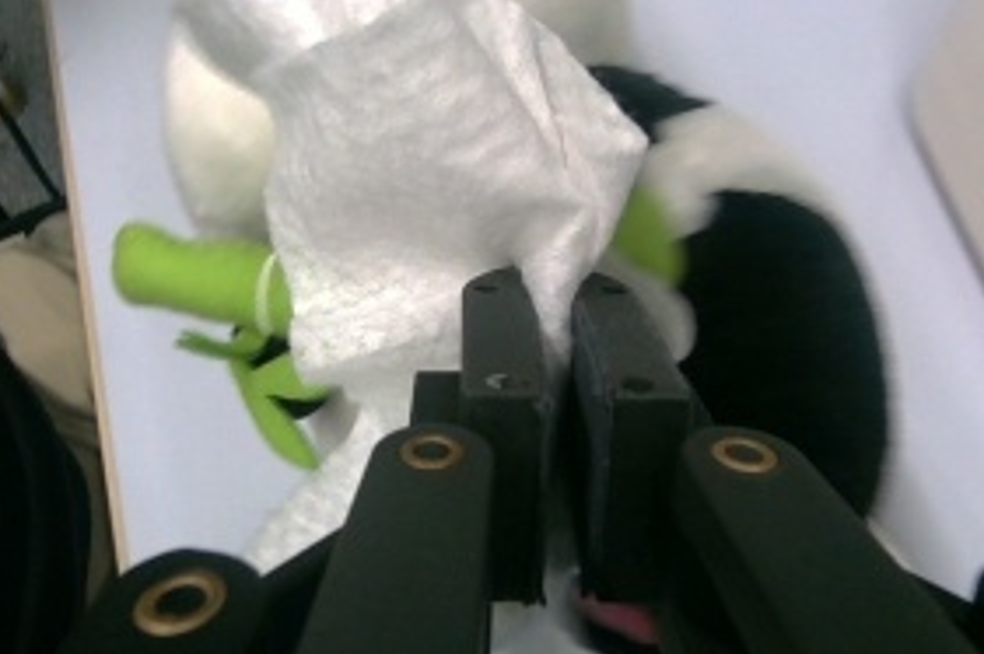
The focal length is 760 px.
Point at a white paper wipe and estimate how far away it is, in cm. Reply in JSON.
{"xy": [456, 148], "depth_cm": 10.0}
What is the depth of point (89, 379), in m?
0.385
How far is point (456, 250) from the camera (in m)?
0.112
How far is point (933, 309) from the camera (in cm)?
24.9
